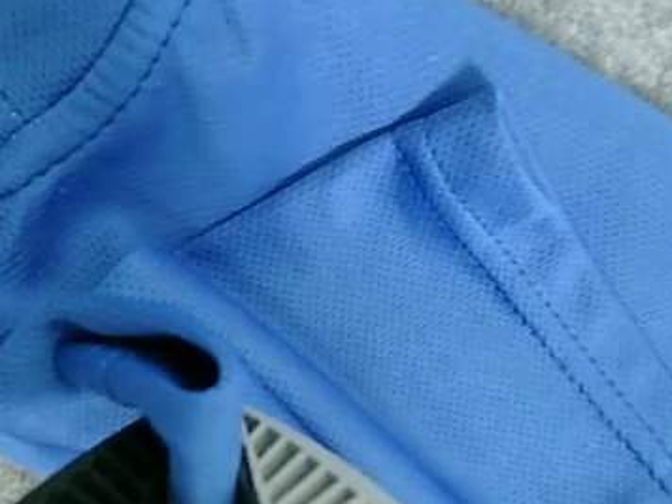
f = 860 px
1. From where this photo was taken, how far away is the blue shirt at x=431, y=219 in m?
0.153 meters
2. What is the distance between the camera and pixel x=414, y=465 in m?
0.154 meters
3. Estimate how far from the lens pixel x=548, y=257 is. [m]
0.158 meters
